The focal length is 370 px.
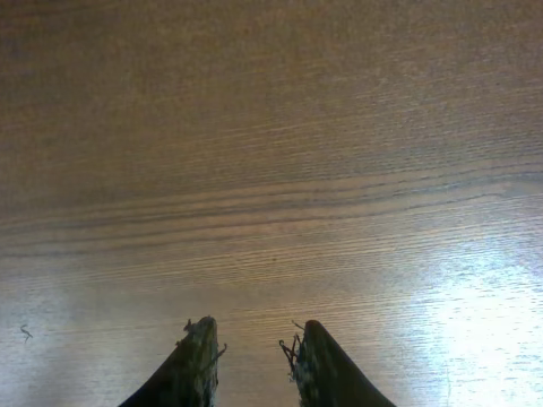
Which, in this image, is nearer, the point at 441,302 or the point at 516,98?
the point at 516,98

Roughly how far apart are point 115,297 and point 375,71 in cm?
25.6

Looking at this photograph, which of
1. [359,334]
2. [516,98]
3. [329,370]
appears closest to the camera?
[329,370]

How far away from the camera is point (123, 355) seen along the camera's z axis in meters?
0.30

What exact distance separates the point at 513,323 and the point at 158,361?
27.8 centimetres

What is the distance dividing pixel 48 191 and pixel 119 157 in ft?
0.21

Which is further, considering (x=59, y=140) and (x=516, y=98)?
(x=59, y=140)

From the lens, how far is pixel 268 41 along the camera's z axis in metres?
0.24

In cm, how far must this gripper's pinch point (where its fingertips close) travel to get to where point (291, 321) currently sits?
20.0

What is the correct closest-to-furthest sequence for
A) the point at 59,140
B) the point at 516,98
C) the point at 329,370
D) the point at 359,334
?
1. the point at 329,370
2. the point at 516,98
3. the point at 59,140
4. the point at 359,334

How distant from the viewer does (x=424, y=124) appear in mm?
242

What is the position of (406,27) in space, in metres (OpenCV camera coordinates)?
(0.084, -0.110, 0.229)

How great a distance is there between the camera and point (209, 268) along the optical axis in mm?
279

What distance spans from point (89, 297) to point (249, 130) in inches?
7.40

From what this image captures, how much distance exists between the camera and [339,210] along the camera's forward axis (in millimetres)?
261

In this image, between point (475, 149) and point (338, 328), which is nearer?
point (475, 149)

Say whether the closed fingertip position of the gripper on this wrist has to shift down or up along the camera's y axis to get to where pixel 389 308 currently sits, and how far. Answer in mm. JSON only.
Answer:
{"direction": "down", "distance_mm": 44}

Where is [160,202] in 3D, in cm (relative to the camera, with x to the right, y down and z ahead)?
(-8.2, 0.0, 26.9)

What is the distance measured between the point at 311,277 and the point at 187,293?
0.10 m

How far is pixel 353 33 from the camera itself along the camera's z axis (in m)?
0.23

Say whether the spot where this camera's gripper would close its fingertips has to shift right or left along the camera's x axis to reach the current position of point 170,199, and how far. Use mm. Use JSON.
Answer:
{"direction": "left", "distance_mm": 72}

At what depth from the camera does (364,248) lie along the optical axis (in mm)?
266

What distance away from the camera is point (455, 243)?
10.28 inches

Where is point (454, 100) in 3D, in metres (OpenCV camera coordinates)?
(0.117, -0.067, 0.237)

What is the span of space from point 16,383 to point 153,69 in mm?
303

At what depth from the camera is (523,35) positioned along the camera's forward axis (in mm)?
226

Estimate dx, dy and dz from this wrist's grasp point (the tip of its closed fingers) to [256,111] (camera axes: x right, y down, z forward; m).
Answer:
(-0.008, -0.097, 0.153)
